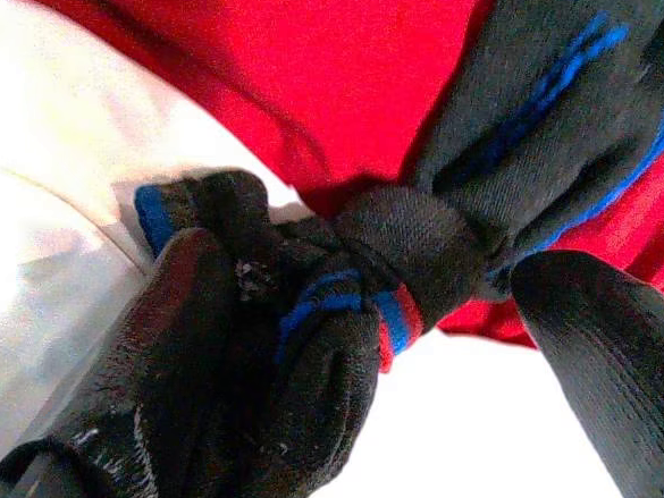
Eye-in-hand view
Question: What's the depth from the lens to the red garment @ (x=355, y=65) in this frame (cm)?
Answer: 10.0 cm

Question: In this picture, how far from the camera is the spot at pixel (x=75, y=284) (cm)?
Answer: 9.8 cm

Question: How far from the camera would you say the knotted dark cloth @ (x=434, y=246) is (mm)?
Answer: 100 mm

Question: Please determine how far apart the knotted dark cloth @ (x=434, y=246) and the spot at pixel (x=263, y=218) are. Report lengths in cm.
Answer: 3.8 cm

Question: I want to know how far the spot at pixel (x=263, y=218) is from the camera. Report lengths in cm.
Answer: 10.4 cm

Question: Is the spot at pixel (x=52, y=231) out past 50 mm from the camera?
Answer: yep

